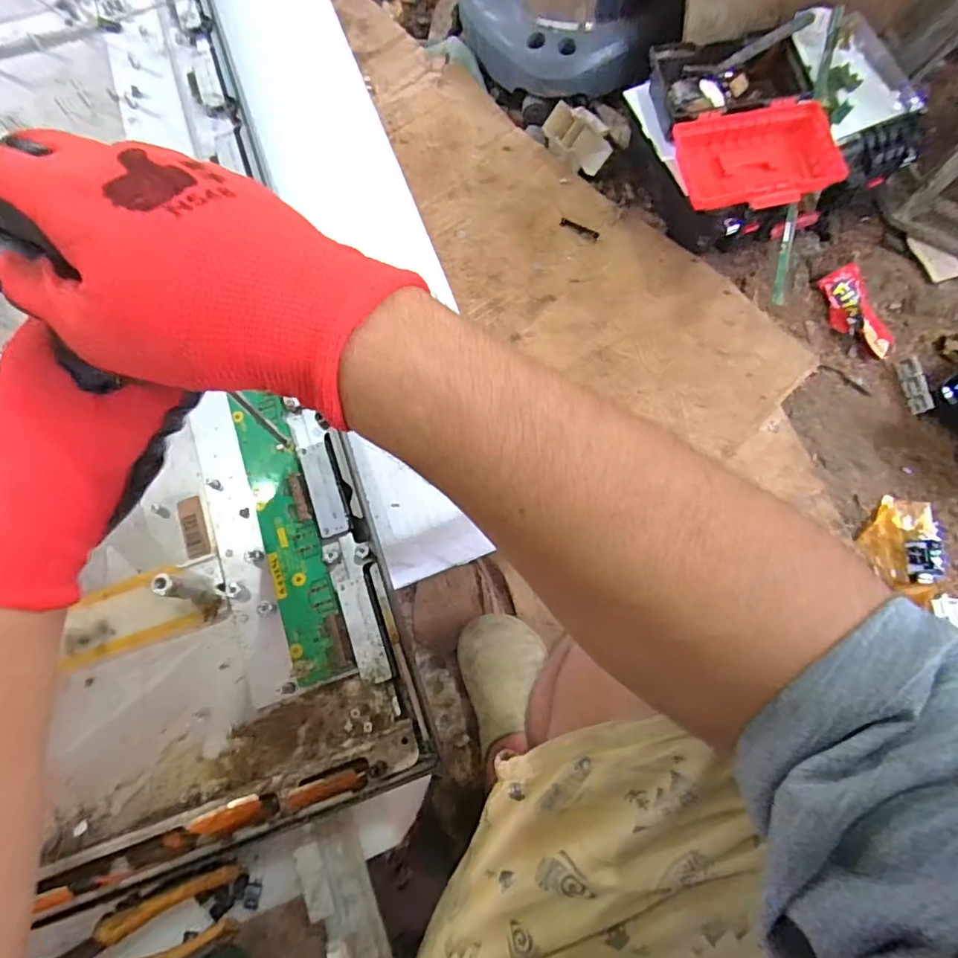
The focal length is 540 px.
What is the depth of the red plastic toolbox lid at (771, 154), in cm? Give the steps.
Edges: (679, 173), (838, 145)
Real span: about 21.7 cm
Span in pixels = sqrt((838 - 679)^2 + (173 - 145)^2) = 161 px
Depth = focal length * real span / span in pixels = 540 * 21.7 / 161 = 72.8 cm
